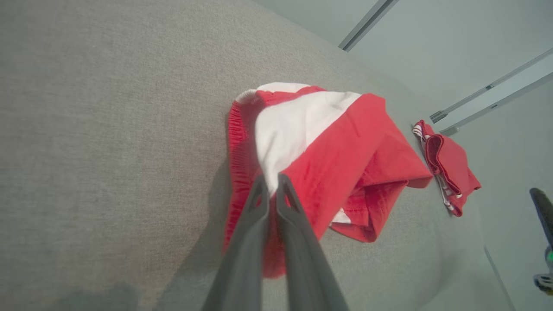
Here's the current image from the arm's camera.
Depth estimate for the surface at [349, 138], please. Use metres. Approx. 0.154 metres.
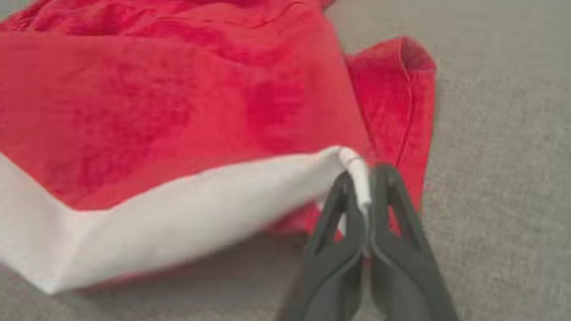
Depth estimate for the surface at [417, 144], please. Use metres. Approx. 0.174 metres.
